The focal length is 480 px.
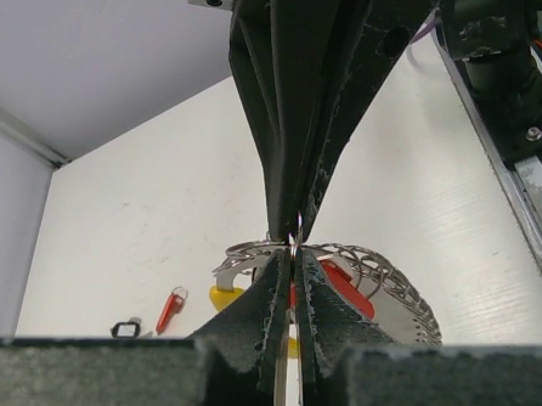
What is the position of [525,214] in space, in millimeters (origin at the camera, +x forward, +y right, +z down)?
(420, 232, 11)

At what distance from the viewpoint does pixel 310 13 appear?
0.386ft

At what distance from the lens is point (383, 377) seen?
3.2cm

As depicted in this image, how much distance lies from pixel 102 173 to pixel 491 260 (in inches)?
25.15

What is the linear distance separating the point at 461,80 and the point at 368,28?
45.0 cm

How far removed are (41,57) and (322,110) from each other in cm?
77.3

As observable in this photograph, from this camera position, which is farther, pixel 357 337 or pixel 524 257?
pixel 524 257

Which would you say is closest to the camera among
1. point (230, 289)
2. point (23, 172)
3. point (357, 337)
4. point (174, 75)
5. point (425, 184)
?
point (357, 337)

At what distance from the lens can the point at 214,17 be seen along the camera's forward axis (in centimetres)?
73.7

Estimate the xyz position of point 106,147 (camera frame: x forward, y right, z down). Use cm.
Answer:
(85.8, -29.1, -9.8)

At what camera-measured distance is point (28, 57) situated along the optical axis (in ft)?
2.56

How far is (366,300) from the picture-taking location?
0.18 metres

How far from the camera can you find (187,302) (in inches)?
22.87

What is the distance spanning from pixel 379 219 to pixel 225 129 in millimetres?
304

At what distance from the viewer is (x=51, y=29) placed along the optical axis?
0.74 metres

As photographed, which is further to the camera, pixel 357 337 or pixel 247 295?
pixel 247 295

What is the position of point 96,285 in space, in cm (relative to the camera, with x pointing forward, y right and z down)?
(68.7, -24.6, 11.6)

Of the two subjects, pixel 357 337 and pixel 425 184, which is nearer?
pixel 357 337

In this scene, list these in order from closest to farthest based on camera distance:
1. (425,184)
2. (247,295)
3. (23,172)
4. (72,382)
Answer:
(72,382) → (247,295) → (425,184) → (23,172)

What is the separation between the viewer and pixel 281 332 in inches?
3.37

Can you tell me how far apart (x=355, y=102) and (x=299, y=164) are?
0.086ft

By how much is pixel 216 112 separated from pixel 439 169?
37.4cm

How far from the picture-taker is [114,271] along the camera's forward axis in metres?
0.68
